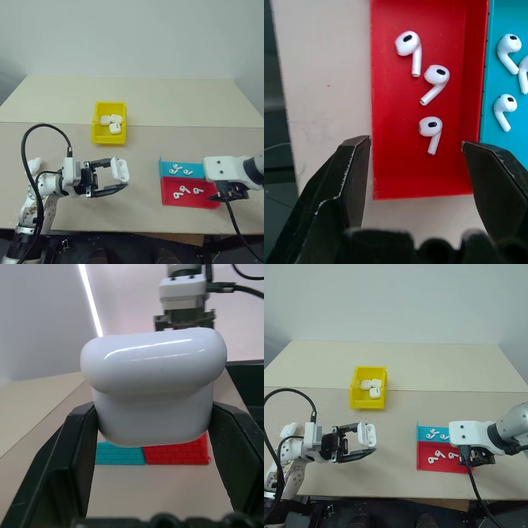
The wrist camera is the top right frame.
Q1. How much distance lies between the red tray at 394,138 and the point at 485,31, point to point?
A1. ~9.9 centimeters

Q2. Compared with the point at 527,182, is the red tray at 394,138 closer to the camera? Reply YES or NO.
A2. NO.

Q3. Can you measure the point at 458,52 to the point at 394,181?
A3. Close to 11.4 centimeters.

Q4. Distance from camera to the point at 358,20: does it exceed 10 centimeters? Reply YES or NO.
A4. YES.

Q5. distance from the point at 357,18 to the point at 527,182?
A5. Somewhere around 15.1 centimeters.

